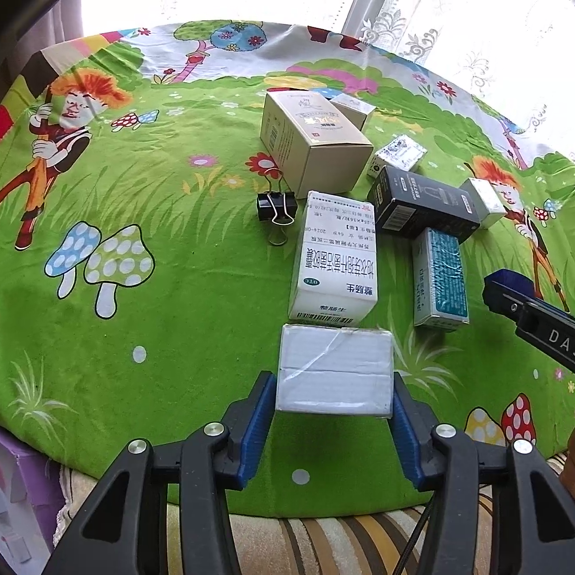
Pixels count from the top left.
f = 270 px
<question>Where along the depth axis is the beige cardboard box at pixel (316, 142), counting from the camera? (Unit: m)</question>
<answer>0.152 meters.</answer>
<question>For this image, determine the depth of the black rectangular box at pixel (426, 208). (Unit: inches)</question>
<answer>6.9 inches.</answer>
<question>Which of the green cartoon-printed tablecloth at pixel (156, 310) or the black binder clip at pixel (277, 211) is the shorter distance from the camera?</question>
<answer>The green cartoon-printed tablecloth.</answer>
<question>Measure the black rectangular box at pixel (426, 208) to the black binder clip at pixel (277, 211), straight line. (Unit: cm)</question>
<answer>10.2 centimeters.</answer>
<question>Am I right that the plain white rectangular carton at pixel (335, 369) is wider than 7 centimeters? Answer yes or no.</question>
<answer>No.</answer>
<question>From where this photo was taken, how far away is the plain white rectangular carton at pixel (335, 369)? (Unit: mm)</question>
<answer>100 millimeters.</answer>
